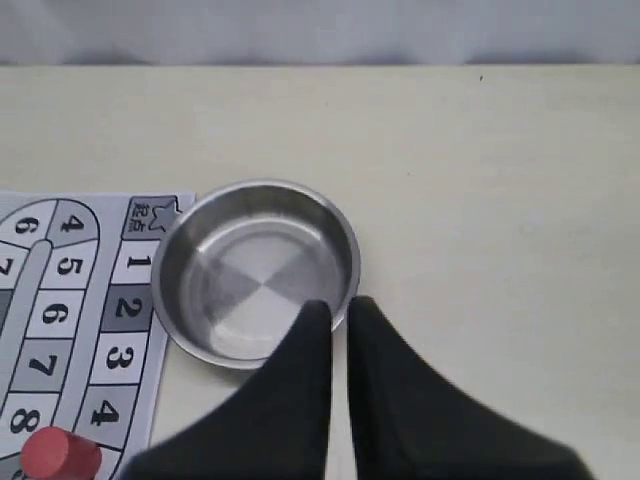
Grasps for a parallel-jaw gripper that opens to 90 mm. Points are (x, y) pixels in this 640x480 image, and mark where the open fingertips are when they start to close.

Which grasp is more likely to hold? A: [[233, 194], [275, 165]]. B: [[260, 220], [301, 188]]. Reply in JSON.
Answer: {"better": "B", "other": "finger_hits_object"}

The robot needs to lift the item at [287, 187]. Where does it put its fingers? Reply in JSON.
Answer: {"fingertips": [[149, 308], [192, 293]]}

